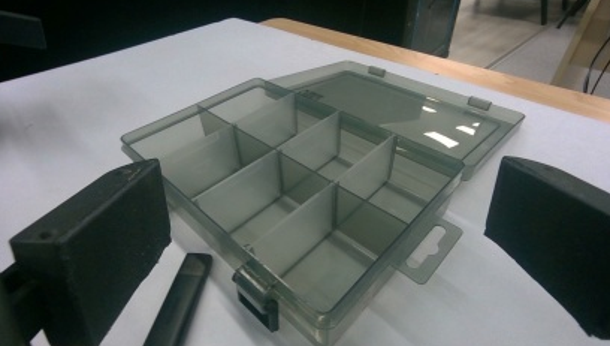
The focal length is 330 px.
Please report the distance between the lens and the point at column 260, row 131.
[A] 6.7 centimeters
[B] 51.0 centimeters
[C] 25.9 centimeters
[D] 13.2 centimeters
[C] 25.9 centimeters
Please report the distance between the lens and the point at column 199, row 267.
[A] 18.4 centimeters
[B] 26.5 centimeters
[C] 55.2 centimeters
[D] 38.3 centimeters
[A] 18.4 centimeters
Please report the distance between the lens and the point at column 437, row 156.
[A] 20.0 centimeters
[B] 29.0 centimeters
[A] 20.0 centimeters
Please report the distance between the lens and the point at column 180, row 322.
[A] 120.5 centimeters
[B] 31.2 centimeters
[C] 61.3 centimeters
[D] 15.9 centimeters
[D] 15.9 centimeters
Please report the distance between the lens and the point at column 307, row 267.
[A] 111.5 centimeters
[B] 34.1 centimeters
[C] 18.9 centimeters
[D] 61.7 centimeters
[C] 18.9 centimeters
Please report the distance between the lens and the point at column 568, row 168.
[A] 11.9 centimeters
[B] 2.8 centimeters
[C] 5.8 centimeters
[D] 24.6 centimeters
[D] 24.6 centimeters
